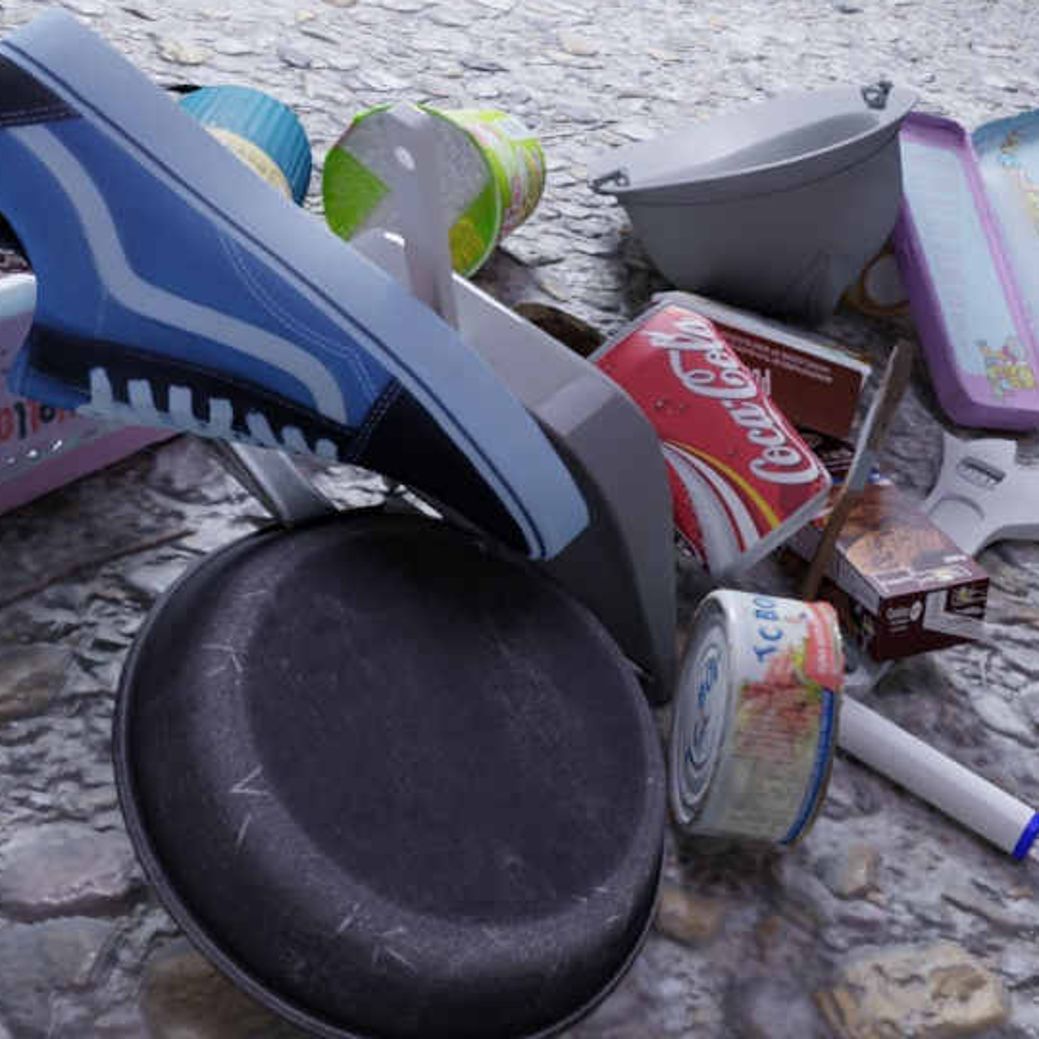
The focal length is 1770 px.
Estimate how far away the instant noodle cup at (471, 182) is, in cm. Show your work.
Opposite edges: (320, 188), (545, 188)
Real size ≈ 12.0 cm
Size in the image = 545 - 320 = 225 px
Distance from the camera = focal length * real size / size in the image = 1770 * 12.0 / 225 = 94.4 cm
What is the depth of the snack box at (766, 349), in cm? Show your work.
Opposite edges: (654, 301), (869, 375)
Real size ≈ 11.0 cm
Size in the image = sqrt((869 - 654)^2 + (375 - 301)^2) = 227 px
Distance from the camera = focal length * real size / size in the image = 1770 * 11.0 / 227 = 85.8 cm
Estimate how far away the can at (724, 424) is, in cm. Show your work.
Opposite edges: (624, 329), (784, 541)
Real size ≈ 10.8 cm
Size in the image = sqrt((784 - 624)^2 + (541 - 329)^2) = 266 px
Distance from the camera = focal length * real size / size in the image = 1770 * 10.8 / 266 = 71.9 cm
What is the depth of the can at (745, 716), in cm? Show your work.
Opposite edges: (769, 594), (735, 841)
Real size ≈ 8.8 cm
Size in the image = sqrt((769 - 735)^2 + (841 - 594)^2) = 249 px
Distance from the camera = focal length * real size / size in the image = 1770 * 8.8 / 249 = 62.6 cm
